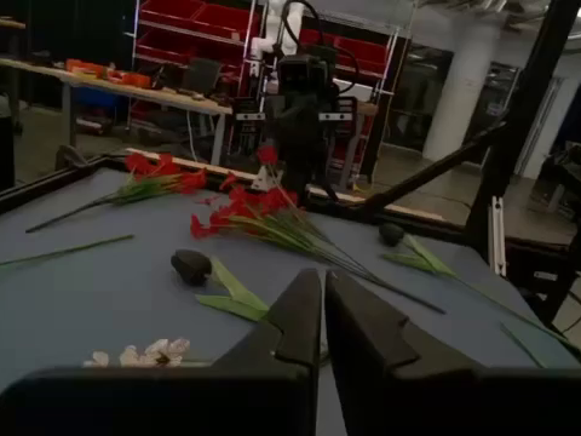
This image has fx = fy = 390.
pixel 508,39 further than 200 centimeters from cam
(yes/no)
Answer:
Yes.
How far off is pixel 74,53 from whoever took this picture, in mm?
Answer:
Roughly 3900 millimeters from the viewpoint.
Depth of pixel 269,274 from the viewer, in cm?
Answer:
49.0 centimeters.
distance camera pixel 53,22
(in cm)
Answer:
The depth is 379.5 centimeters.
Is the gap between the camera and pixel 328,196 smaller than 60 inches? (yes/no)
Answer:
Yes.
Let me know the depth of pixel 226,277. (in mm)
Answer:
It's about 422 millimeters away.
